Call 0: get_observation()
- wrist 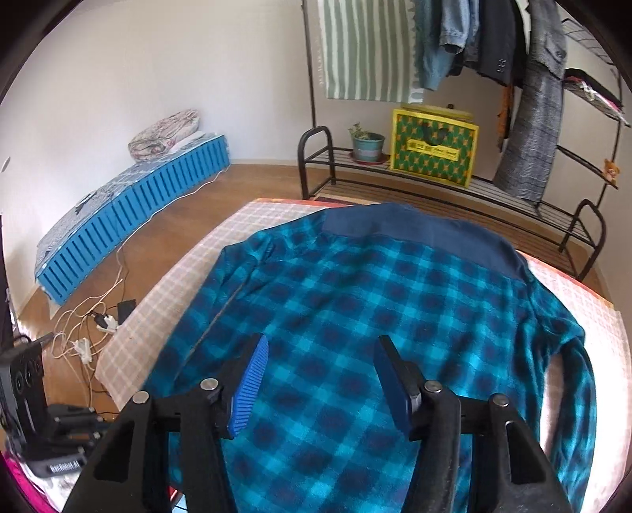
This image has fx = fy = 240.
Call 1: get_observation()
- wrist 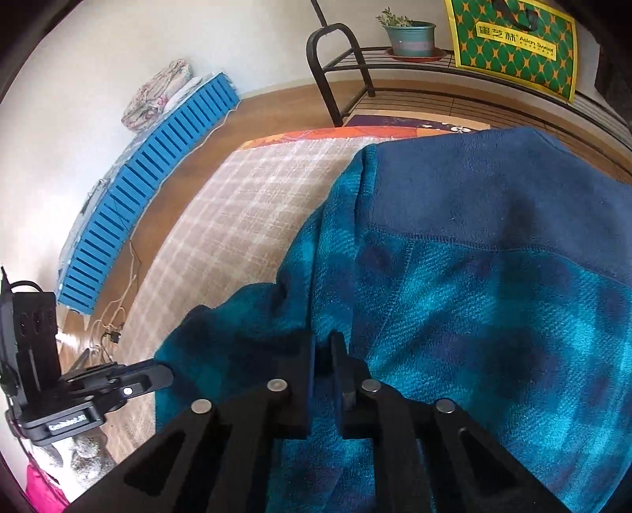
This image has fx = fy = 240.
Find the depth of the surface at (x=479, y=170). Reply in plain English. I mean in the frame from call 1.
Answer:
The z-distance from the camera to the surface at (x=479, y=170) is 141 millimeters.
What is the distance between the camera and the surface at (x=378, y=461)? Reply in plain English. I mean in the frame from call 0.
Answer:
The camera sees the surface at (x=378, y=461) at a depth of 184 millimeters.
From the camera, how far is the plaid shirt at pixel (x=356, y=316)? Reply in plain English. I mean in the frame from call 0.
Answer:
The plaid shirt at pixel (x=356, y=316) sits 320 millimeters from the camera.
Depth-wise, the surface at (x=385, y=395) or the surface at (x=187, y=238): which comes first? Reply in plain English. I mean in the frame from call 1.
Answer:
Weighing the surface at (x=385, y=395) against the surface at (x=187, y=238) for camera distance, the nearer is the surface at (x=385, y=395).
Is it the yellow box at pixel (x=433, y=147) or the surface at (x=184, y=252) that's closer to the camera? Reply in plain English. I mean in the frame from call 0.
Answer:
Comparing how far the yellow box at pixel (x=433, y=147) and the surface at (x=184, y=252) are from the camera, the nearer is the yellow box at pixel (x=433, y=147).
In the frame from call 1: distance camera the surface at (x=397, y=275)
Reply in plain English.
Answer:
The surface at (x=397, y=275) lies at roughly 144 millimeters from the camera.
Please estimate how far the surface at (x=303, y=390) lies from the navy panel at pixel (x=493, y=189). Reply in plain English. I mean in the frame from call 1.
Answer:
The real-world distance between the surface at (x=303, y=390) and the navy panel at pixel (x=493, y=189) is approximately 174 millimeters.
